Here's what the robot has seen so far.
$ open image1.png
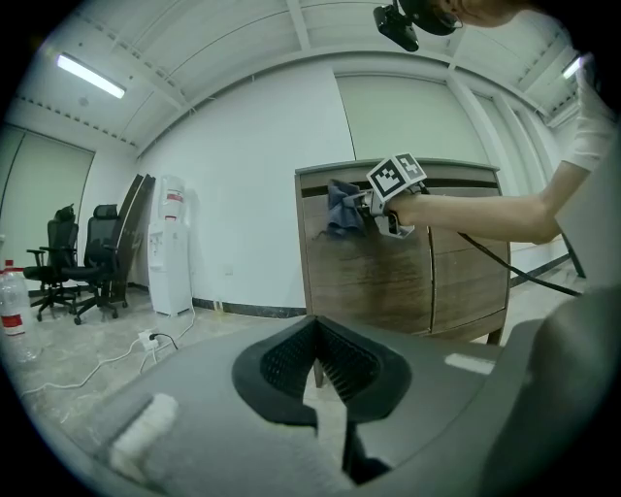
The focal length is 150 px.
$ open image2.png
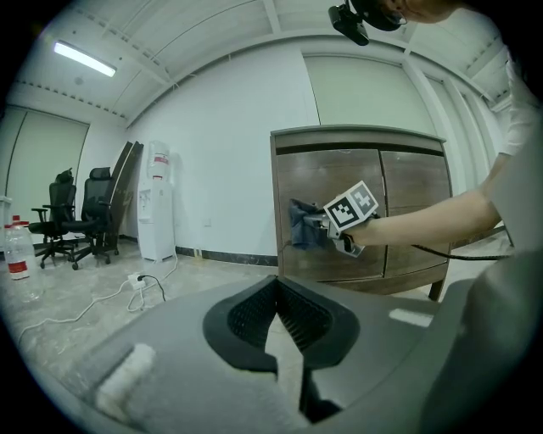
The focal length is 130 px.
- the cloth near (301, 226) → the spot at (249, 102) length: 133.0 centimetres.
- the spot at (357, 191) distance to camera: 21.9 centimetres.
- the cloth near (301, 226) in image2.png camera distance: 37.1 centimetres.
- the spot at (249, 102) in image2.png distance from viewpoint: 100.1 centimetres.
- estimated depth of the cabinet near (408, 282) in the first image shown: 36.1 centimetres.
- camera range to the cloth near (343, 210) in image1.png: 36.9 centimetres.
